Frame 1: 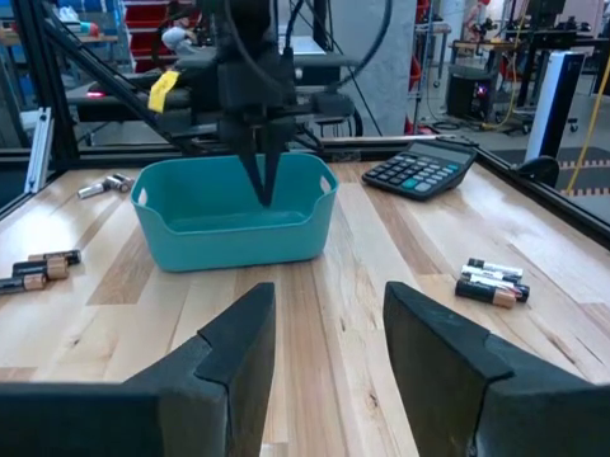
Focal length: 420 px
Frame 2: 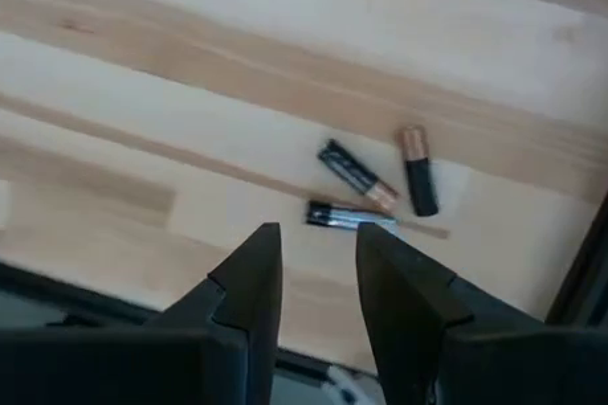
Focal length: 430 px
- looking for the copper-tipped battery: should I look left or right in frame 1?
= left
